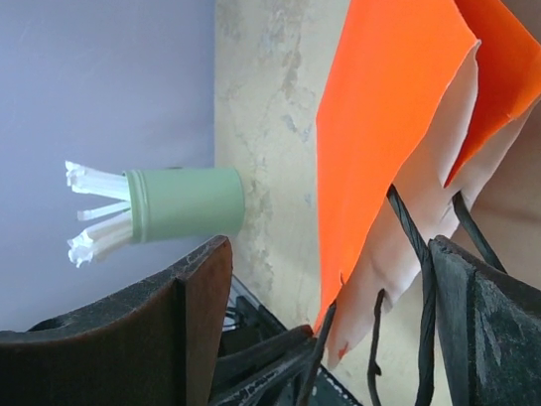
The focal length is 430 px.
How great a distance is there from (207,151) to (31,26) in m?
0.312

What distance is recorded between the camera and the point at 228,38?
665mm

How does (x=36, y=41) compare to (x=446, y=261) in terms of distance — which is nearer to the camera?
(x=446, y=261)

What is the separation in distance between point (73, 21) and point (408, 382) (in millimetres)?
673

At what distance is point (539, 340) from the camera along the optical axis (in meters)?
0.064

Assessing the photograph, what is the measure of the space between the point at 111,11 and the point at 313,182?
46.0 cm

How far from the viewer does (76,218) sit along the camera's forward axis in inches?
29.46

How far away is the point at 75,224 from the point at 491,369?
756mm

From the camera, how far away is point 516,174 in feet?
0.782

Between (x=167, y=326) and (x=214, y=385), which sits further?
(x=214, y=385)

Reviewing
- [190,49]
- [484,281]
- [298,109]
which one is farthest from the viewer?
[190,49]

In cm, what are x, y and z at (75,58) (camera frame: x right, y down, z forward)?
(-29.0, -21.9, 69.5)

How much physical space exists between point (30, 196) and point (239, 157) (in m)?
0.328

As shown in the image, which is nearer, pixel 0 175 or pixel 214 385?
pixel 214 385

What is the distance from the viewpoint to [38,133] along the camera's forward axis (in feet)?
2.296

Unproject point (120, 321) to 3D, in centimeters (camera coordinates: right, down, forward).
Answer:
(-2.6, 2.1, 8.1)

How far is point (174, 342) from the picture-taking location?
0.099 m

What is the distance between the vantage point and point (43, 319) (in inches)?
30.03

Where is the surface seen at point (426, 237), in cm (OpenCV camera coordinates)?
(6.9, 1.5, 18.3)

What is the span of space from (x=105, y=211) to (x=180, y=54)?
29.6cm

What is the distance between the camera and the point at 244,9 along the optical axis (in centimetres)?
60.1

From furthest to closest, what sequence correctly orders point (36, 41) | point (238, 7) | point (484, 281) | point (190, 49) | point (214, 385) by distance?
point (190, 49) → point (36, 41) → point (238, 7) → point (214, 385) → point (484, 281)

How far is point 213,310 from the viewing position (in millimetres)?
129
